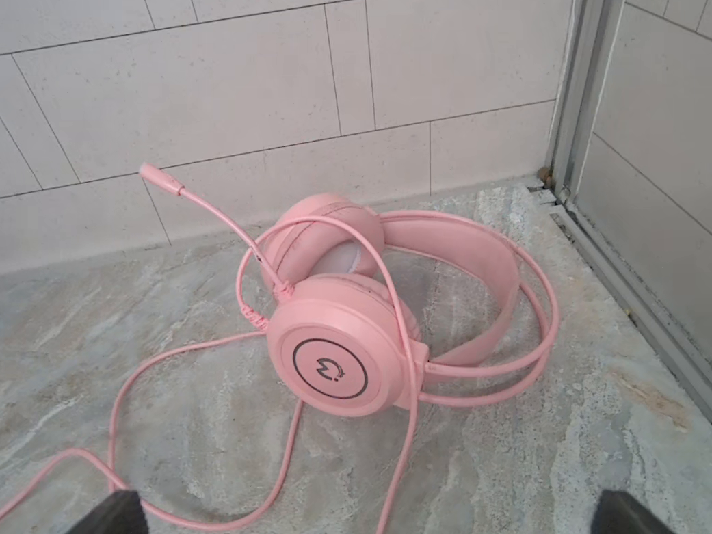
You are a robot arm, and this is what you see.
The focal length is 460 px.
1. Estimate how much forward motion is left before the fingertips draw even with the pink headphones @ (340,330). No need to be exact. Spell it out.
Seventeen centimetres.
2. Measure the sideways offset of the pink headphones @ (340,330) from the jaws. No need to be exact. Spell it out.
Left by one centimetre.
